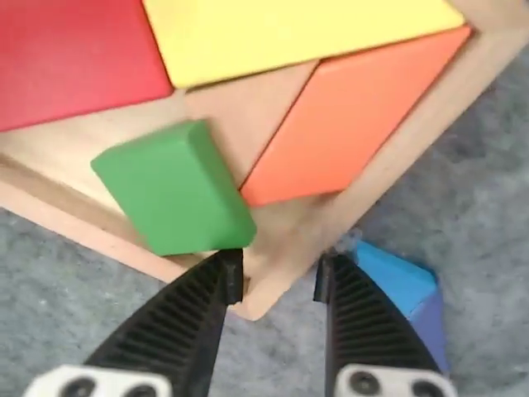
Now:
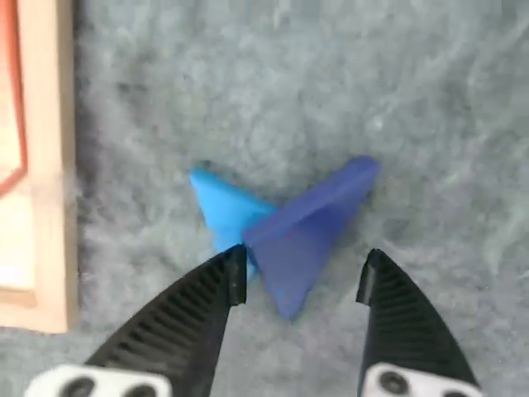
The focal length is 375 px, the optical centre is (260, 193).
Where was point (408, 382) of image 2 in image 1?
on the gripper
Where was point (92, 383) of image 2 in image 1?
on the gripper
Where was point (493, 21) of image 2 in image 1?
out of view
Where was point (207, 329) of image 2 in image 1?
on the gripper
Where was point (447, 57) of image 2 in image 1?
out of view
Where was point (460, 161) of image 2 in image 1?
out of view
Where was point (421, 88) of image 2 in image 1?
out of view
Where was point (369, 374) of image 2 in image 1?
on the gripper
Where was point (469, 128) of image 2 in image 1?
out of view
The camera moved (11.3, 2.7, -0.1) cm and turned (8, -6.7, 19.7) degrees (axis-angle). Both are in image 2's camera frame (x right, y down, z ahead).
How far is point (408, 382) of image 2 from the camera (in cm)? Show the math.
Match in image 1: it moves with the camera, so can't triangulate
Depth: about 7.2 cm
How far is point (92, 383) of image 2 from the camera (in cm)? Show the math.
Match in image 1: it moves with the camera, so can't triangulate
Depth: about 7.2 cm
